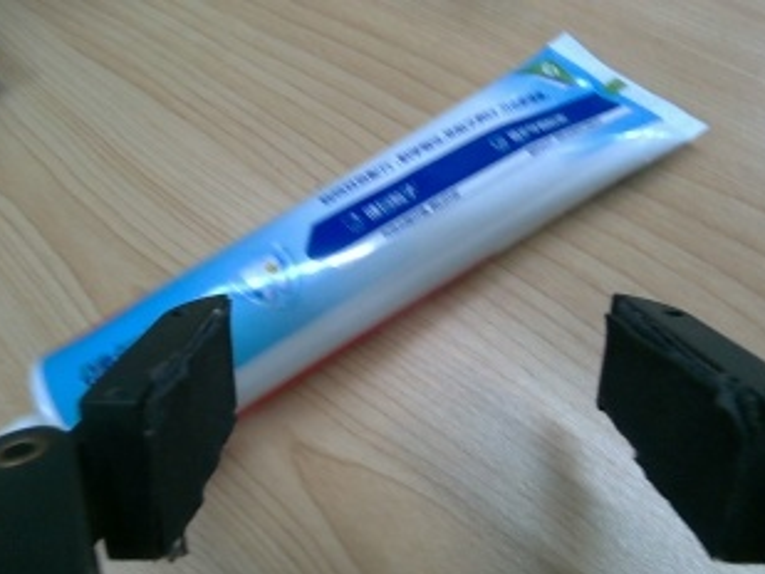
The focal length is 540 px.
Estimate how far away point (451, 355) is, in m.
0.146
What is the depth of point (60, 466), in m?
0.061
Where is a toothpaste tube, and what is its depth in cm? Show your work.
Position in the image: (563, 127)
Edge pixels: (324, 190), (396, 311)
Apparent size = √((396 - 324)² + (311 - 190)²) = 141 px
Physical size ≈ 3.7 cm
Distance from the camera = focal length · physical size / apparent size = 540 · 3.7 / 141 = 14.2 cm
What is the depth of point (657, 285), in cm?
14.7
